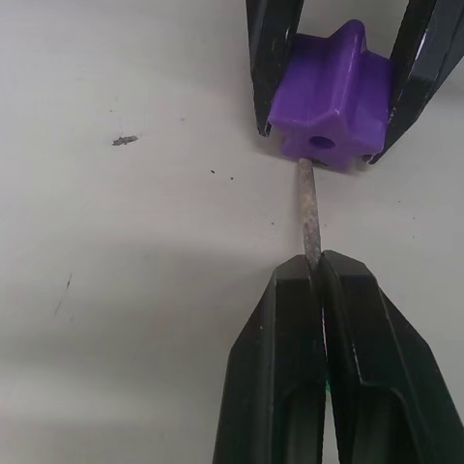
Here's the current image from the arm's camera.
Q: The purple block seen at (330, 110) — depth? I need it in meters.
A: 0.095 meters.
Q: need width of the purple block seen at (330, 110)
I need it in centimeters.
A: 2.9 centimeters.
